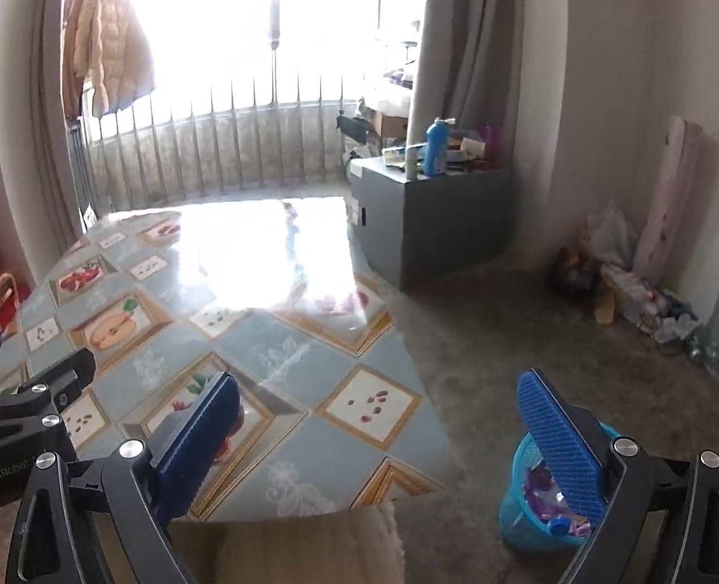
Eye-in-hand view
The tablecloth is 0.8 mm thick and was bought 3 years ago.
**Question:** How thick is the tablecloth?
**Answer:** 0.8 mm

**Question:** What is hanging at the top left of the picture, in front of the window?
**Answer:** A puffy tan jacket

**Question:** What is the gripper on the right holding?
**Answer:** It isn't holding anything.

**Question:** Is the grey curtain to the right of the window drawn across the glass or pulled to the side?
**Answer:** Pulled to the side

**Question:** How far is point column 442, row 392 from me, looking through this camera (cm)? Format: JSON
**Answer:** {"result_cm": 77.7}

